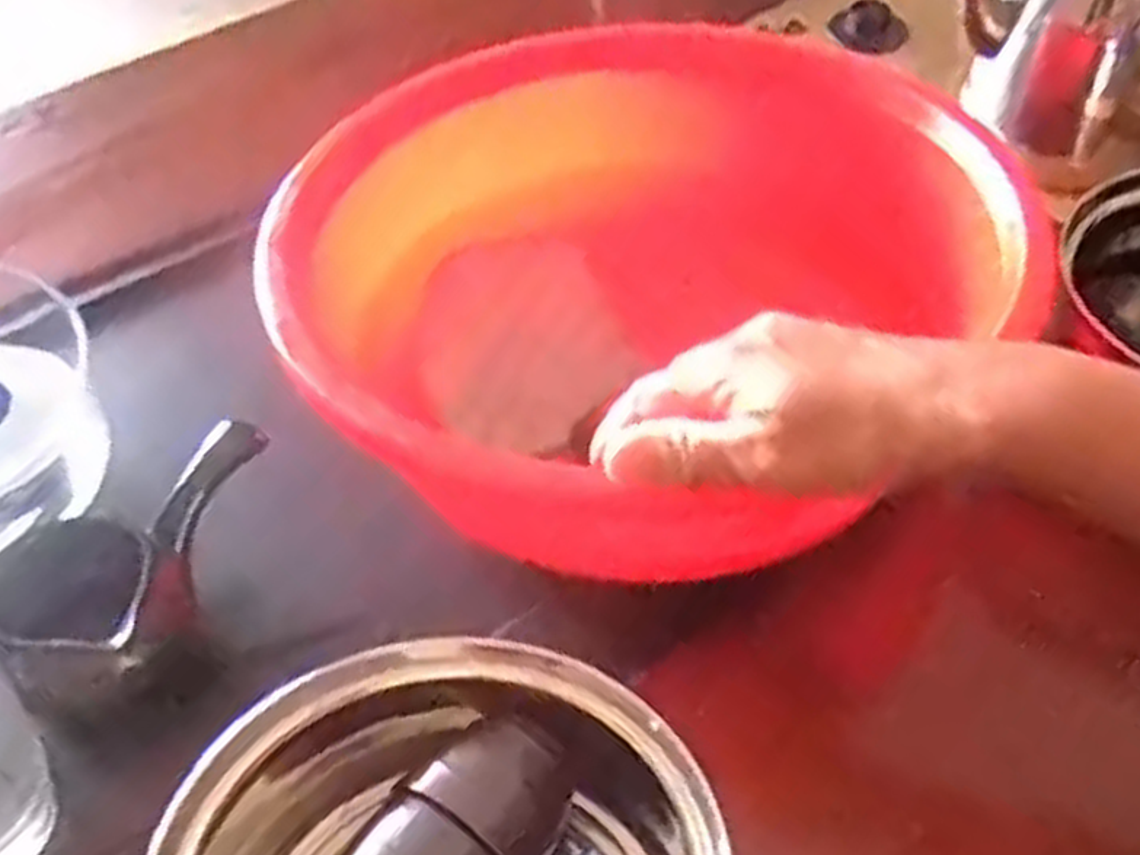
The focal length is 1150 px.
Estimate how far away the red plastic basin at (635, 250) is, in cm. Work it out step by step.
Endpoints: (255, 301), (1057, 301)
Actual span ≈ 38.9 cm
Apparent span = 1057 − 255 = 802 px
Depth = focal length × actual span / apparent span = 1150 × 38.9 / 802 = 55.8 cm
